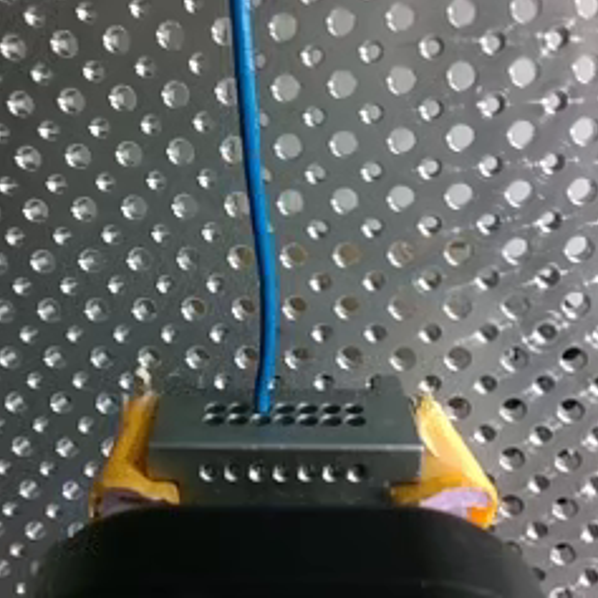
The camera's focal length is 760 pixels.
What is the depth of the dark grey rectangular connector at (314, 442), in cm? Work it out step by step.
Physical span ~ 4.0 cm
Endpoints: (149, 444), (419, 441)
Span in pixels = sqrt((419 - 149)**2 + (444 - 441)**2) = 270 px
Distance = focal length * physical span / span in pixels = 760 * 4.0 / 270 = 11.3 cm
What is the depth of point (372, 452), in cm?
11.1
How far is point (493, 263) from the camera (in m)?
0.271
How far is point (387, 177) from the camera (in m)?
0.270
